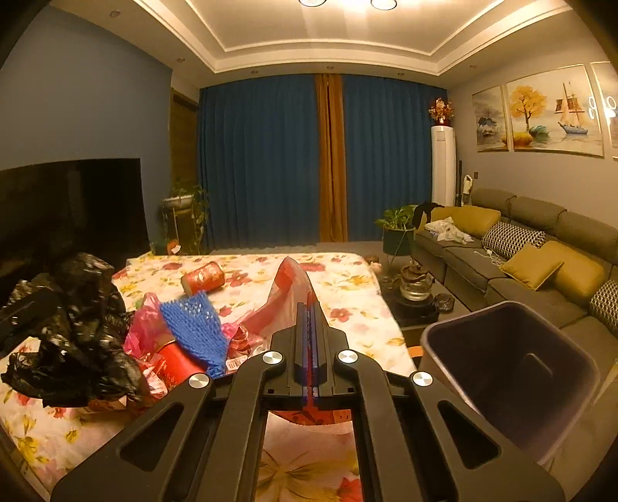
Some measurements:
### From this vantage point, how far off is the spot at (371, 210)?
3.08 m

### depth from camera for the spot at (251, 179)
3.00 m

### What margin of depth does the spot at (425, 90) have over the spot at (139, 234)?
1.04 m

### I want to know how far the spot at (196, 84) is from the camera.
2.42 m

### How far does the spot at (139, 234) sit from the spot at (196, 84)?
2.35 m

### distance camera the spot at (304, 82)
2.62 m

### Can you tell how far the spot at (443, 218) is from the camera?
2.34 m

